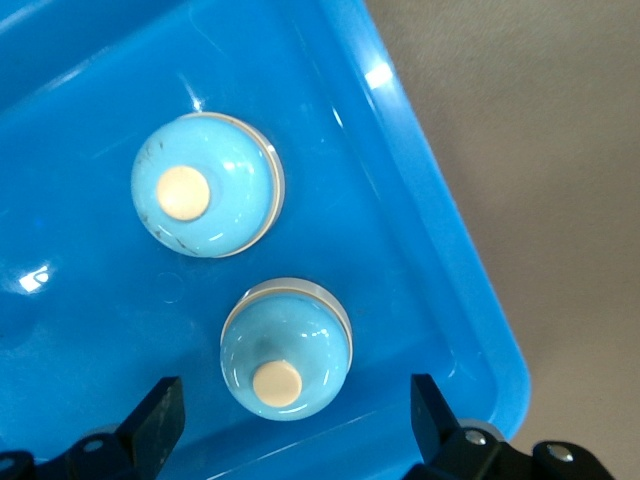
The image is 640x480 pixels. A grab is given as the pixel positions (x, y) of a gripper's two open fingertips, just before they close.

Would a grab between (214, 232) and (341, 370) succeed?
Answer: No

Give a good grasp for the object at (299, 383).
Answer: [[201, 317], [371, 360]]

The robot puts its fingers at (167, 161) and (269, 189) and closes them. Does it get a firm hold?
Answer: No

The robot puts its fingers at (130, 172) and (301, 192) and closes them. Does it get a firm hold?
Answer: Yes

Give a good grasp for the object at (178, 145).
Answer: [[196, 84], [236, 271]]

